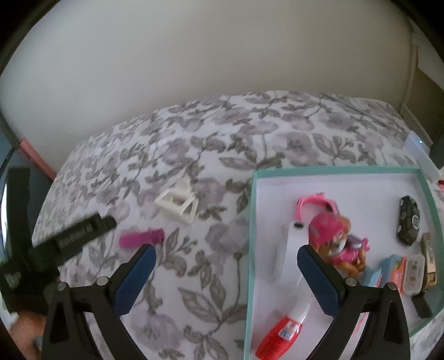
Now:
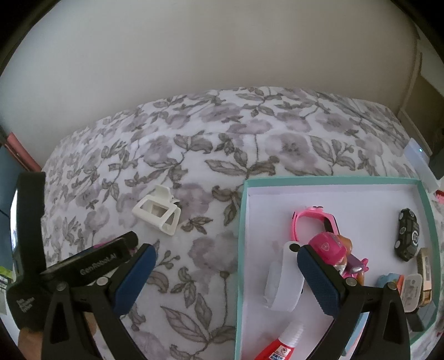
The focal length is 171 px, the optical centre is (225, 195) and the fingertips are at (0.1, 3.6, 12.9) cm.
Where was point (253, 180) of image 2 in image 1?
[262, 172]
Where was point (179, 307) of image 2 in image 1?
[195, 288]
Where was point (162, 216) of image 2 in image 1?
[181, 206]
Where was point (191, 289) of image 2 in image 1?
[206, 271]
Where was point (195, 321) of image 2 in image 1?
[210, 301]
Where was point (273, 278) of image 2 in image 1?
[281, 258]
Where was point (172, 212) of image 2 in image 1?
[190, 202]
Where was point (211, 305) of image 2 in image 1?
[225, 285]
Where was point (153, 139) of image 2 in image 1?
[170, 141]
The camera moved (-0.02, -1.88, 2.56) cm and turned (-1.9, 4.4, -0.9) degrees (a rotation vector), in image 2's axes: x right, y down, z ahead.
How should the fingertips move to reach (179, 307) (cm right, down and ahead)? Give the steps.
In image 1: (195, 288)
Lens distortion: too large to triangulate
Estimated depth ≈ 14.9 cm
Right of the camera ≈ -4.8 cm
Down from the camera ≈ 11.9 cm
From the fingertips = (right, down, depth) − fingertips = (-4.8, 11.9, 14.9) − (0.1, 3.6, 12.9) = (-4.9, 8.3, 2.0) cm
If I closed now, would that point be between the fingertips? no
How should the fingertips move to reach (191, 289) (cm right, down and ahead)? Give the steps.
In image 1: (206, 271)
Lens distortion: too large to triangulate
Estimated depth ≈ 15.8 cm
Right of the camera ≈ -3.6 cm
Down from the camera ≈ 10.0 cm
From the fingertips = (right, down, depth) − fingertips = (-3.6, 10.0, 15.8) − (0.1, 3.6, 12.9) = (-3.7, 6.4, 2.9) cm
If I closed now, would that point be between the fingertips? no
